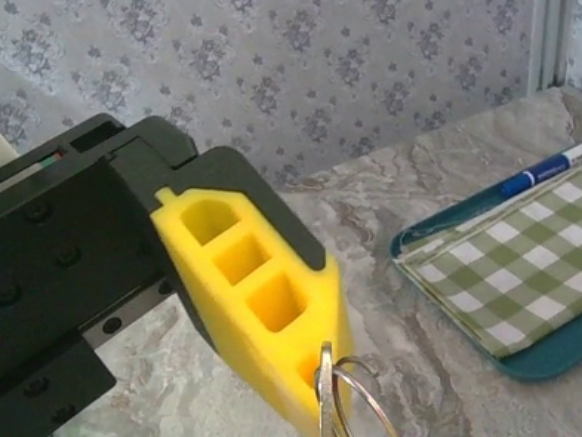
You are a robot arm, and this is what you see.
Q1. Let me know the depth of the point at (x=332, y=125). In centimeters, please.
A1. 79.6

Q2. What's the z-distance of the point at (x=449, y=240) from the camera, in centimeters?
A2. 58.9

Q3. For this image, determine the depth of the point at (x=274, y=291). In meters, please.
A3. 0.120

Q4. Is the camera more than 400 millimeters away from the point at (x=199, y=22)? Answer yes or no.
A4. yes

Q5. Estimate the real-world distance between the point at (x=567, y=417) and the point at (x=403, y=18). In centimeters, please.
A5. 52.4

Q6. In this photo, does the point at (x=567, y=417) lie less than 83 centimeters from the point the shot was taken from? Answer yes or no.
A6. yes

